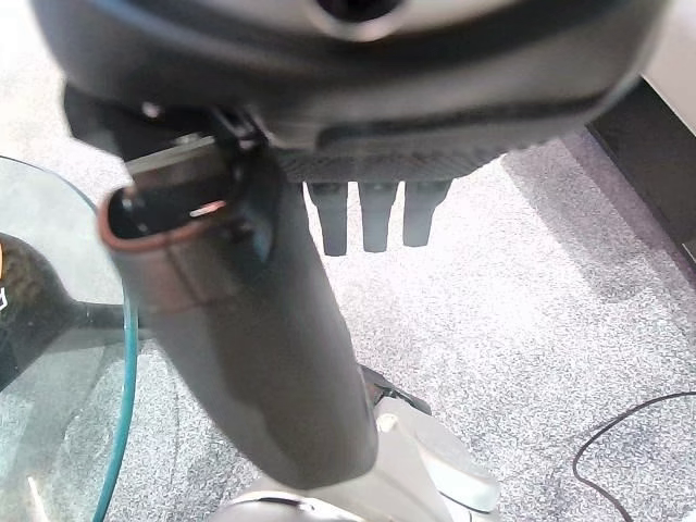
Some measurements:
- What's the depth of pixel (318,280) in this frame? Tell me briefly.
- 0.078 metres or so.
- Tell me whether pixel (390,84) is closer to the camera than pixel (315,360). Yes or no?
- Yes.
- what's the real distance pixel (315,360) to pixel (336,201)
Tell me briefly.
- Around 0.073 metres, point to point.
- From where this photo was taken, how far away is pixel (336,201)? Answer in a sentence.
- It's about 0.129 metres away.
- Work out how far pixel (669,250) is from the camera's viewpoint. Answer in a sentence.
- Its depth is about 0.536 metres.
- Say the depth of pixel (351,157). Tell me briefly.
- Close to 0.064 metres.
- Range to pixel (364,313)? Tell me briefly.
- Close to 0.561 metres.
